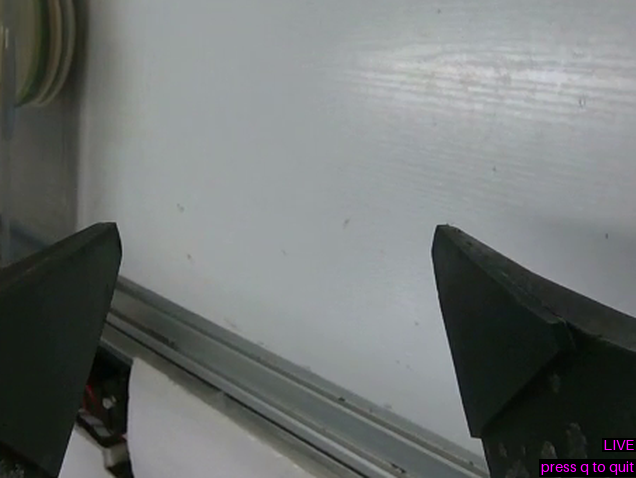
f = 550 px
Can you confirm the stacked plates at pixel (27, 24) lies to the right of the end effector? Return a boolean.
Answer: False
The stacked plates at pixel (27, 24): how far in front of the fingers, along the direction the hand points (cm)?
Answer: 31.9 cm
